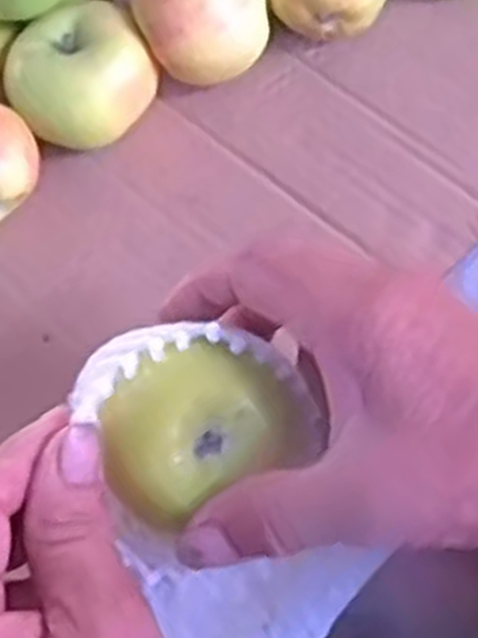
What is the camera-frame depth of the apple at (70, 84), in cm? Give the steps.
Edge pixels: (18, 114), (143, 40)
Actual size across the view ≈ 6.8 cm
Apparent size = √((143 − 18)² + (114 − 40)²) = 145 px
Focal length ≈ 1010 px
Distance from the camera = focal length × actual size / apparent size = 1010 × 6.8 / 145 = 47.4 cm
